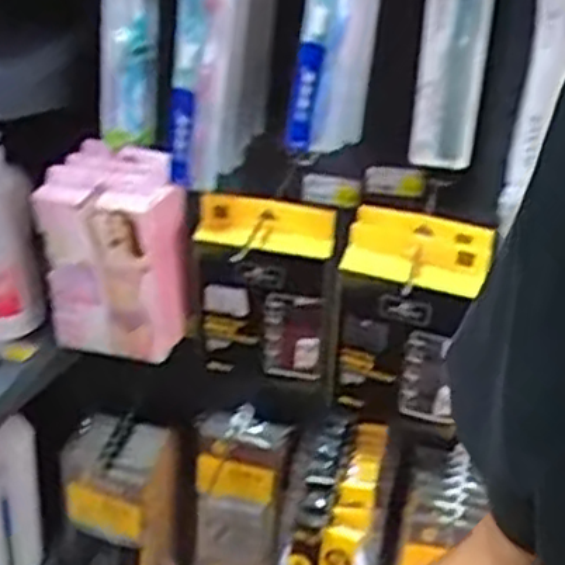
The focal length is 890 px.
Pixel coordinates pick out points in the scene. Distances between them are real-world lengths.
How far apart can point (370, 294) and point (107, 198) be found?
0.258 meters

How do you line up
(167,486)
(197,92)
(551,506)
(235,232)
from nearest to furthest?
(551,506) < (197,92) < (235,232) < (167,486)

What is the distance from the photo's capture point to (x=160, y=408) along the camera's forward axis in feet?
3.444

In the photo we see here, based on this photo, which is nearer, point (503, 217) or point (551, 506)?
point (551, 506)

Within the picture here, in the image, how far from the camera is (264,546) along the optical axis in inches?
40.39

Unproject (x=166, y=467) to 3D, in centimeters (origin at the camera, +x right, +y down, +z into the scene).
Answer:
(-13.1, 20.9, 100.7)

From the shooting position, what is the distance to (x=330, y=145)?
0.791 meters

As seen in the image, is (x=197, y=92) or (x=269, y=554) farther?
(x=269, y=554)

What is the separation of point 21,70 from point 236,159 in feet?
0.689

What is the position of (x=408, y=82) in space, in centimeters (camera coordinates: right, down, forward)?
(12.0, -19.2, 86.0)

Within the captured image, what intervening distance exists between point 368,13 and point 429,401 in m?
0.372

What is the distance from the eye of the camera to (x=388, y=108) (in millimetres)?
874

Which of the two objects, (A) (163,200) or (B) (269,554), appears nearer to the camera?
(A) (163,200)

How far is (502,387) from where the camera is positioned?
0.379m

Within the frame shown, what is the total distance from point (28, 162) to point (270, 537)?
495 millimetres

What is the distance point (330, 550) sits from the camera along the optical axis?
36.40 inches

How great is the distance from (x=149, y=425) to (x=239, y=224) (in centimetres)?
30.5

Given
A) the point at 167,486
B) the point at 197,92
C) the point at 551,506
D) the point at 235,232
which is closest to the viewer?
the point at 551,506

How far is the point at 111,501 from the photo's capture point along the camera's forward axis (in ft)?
3.205

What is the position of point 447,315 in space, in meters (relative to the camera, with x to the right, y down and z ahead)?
(0.151, 0.030, 0.817)

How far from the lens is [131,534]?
1.018 meters

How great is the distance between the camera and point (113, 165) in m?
0.874

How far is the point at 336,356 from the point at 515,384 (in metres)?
0.530
